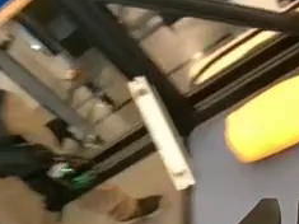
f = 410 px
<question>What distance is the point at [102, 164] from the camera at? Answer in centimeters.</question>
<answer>67.4 centimetres.</answer>
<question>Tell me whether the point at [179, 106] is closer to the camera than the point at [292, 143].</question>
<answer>No.</answer>
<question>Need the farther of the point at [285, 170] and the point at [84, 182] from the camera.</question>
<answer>The point at [84, 182].</answer>
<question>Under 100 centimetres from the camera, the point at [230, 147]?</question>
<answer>Yes.</answer>
